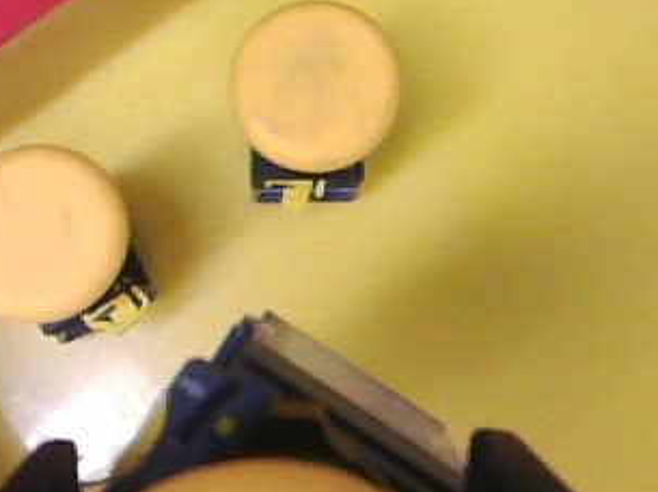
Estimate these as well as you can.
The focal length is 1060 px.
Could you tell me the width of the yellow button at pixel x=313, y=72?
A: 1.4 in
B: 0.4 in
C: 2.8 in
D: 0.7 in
A
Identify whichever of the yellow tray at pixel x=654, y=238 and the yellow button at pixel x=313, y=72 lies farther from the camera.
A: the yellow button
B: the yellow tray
B
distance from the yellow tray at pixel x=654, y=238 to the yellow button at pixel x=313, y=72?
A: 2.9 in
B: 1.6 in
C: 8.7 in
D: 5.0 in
D
